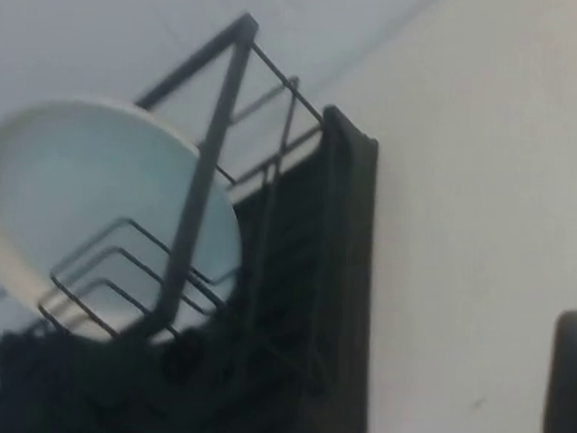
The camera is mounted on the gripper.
depth of the rack at 301,329
(in centimeters) Round it. Write numbers in words. Answer: forty-eight centimetres
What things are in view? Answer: A black dish rack, a pale plate, a white surface and part of a dark object at the right edge are in view.
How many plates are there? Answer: There is one plate.
Can you tell how far the plate at 72,187 is from the camera? (in centimeters) Round it. Write numbers in words. Answer: fifty-eight centimetres
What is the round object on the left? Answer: A pale plate
